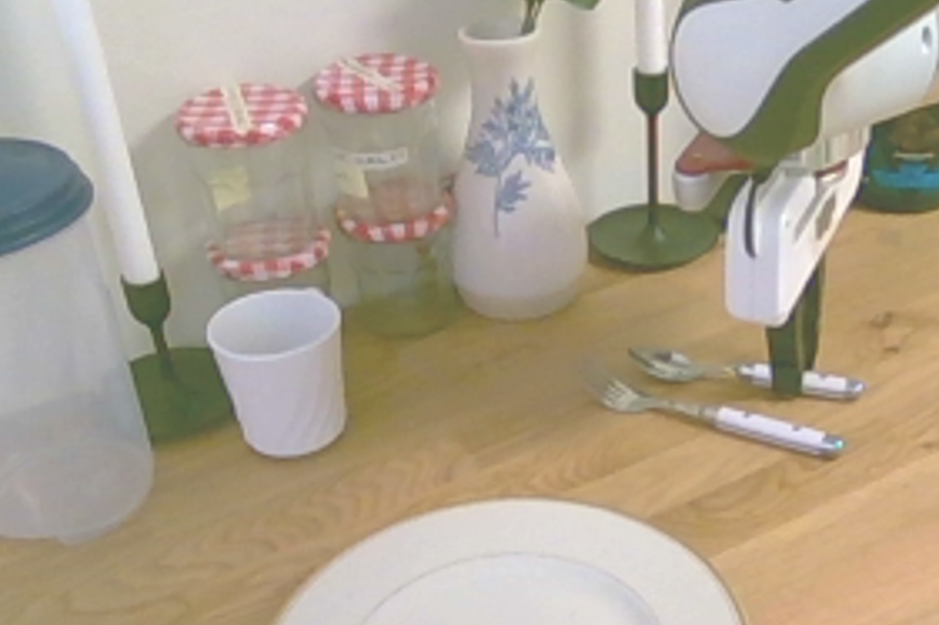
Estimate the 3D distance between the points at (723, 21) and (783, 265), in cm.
18.1
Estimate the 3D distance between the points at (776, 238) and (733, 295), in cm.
4.5
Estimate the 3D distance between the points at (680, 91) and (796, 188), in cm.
13.2
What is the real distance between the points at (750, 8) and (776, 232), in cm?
16.6
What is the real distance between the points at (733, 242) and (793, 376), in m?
0.149
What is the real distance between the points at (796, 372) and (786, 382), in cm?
1.3
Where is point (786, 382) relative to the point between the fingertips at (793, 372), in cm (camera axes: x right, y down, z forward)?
-0.8, 0.8, -2.6
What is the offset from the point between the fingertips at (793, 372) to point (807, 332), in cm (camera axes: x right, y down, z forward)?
0.9, -2.8, 0.0
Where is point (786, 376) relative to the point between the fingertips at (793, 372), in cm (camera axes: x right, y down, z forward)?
-0.8, 0.4, -3.1
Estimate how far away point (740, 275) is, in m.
0.762
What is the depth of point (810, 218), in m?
0.801
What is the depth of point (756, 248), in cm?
75.0
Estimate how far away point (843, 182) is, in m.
0.863
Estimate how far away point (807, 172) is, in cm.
77.9
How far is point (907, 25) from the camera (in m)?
0.551
